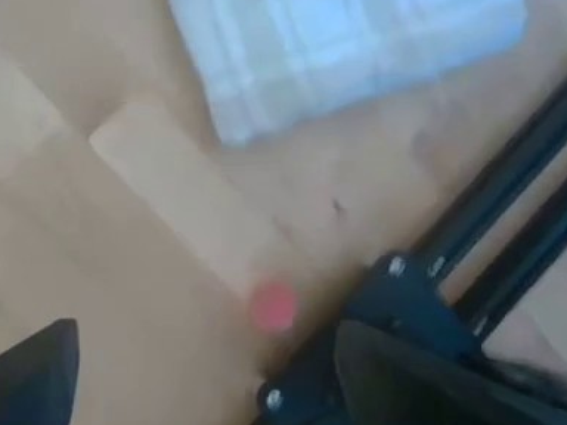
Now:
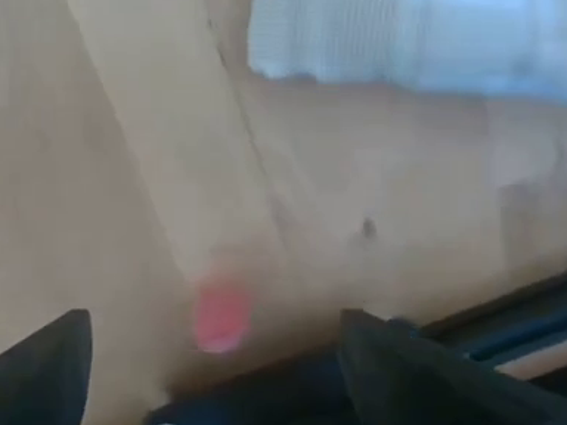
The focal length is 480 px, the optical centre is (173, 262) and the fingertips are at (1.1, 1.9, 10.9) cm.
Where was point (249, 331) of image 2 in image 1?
[295, 309]
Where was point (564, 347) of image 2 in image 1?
[507, 216]
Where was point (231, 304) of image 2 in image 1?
[276, 297]
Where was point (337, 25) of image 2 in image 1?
[266, 97]
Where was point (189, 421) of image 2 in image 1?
[288, 384]
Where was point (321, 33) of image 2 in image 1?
[259, 104]
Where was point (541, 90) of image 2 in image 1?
[397, 83]
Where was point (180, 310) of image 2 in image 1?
[244, 315]
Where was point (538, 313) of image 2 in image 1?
[474, 206]
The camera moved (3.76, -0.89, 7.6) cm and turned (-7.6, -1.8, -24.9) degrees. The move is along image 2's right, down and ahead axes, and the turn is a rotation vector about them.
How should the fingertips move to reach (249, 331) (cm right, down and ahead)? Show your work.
Match in image 1: (295, 309)
Lens distortion: small
With the camera's turn undone = (295, 309) rotated by (7.6, 1.8, 24.9) degrees = (292, 297)
Shift in x = 292 − 249 = 43 px
Pixels from centre = 292 − 173 = 119 px
Depth = (focal length × move right − pixels from centre × move ahead) / shift = (480 × 3.76 − 119 × 7.6) / 43 = (1804.8 − 904.4) / 43 = 900.4 / 43 = 20.9 cm
Right of the camera = (x − centre x) × depth / focal length = (249 − 173) × 20.9 / 480 = 3.3 cm
Down from the camera = (y − centre y) × depth / focal length = (331 − 262) × 20.9 / 480 = 3.0 cm
Offset = (right, down, depth) − fingertips = (3.3, 3.0, 20.9) − (1.1, 1.9, 10.9) = (2.2, 1.1, 10.0) cm
Between the fingers? no
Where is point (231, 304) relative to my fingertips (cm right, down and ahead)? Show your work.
Match in image 1: (276, 297)
Lens distortion: small
With the camera's turn undone = (276, 297) rotated by (7.6, 1.8, 24.9) degrees = (280, 279)
Shift in x = 280 − 231 = 49 px
Pixels from centre = 280 − 173 = 107 px
Depth = (focal length × move right − pixels from centre × move ahead) / shift = (480 × 3.76 − 107 × 7.6) / 49 = (1804.8 − 813.2) / 49 = 991.6 / 49 = 20.2 cm
Right of the camera = (x − centre x) × depth / focal length = (231 − 173) × 20.2 / 480 = 2.4 cm
Down from the camera = (y − centre y) × depth / focal length = (304 − 262) × 20.2 / 480 = 1.8 cm
Offset = (right, down, depth) − fingertips = (2.4, 1.8, 20.2) − (1.1, 1.9, 10.9) = (1.3, -0.1, 9.3) cm
Between the fingers? no
